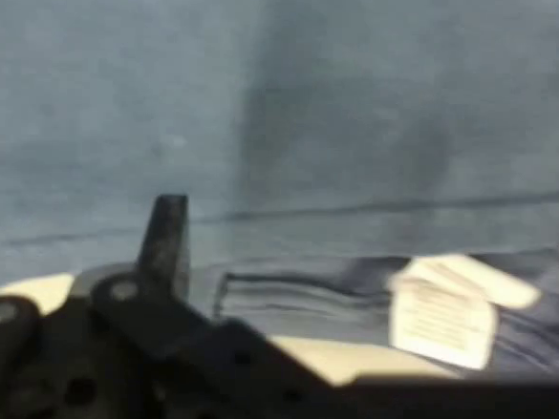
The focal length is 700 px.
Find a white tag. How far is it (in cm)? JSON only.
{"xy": [443, 325], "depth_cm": 21.3}
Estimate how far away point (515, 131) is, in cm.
18.5
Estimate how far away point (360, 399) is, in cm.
8.6
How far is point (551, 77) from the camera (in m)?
0.178
